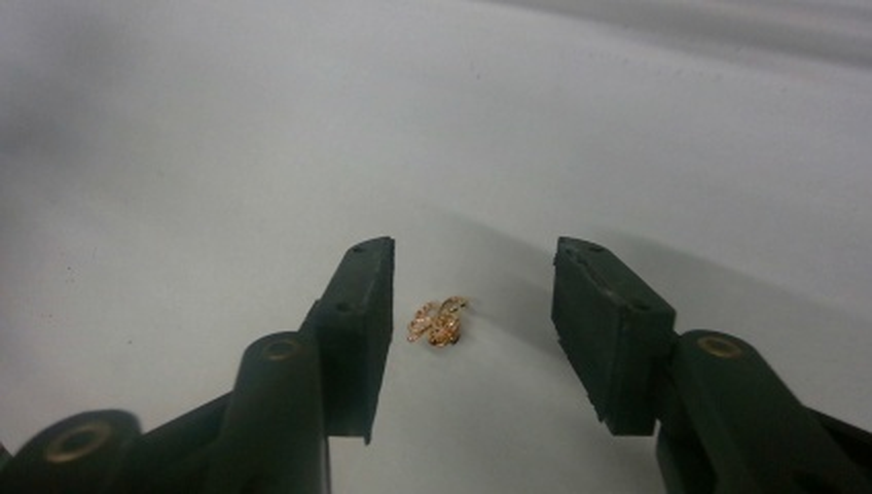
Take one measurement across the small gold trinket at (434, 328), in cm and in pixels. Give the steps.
Real span ≈ 1.4 cm
Edge pixels: (431, 345), (441, 300)
Apparent span = √((441 − 431)² + (345 − 300)²) = 46 px
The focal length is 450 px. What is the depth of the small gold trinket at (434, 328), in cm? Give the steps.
Depth = focal length × real span / apparent span = 450 × 1.4 / 46 = 13.7 cm
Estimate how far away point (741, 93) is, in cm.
12.1
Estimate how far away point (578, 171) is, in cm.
13.3
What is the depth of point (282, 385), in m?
0.061
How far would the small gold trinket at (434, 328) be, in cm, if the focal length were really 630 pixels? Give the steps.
Depth = focal length × real span / apparent span = 630 × 1.4 / 46 = 19.2 cm
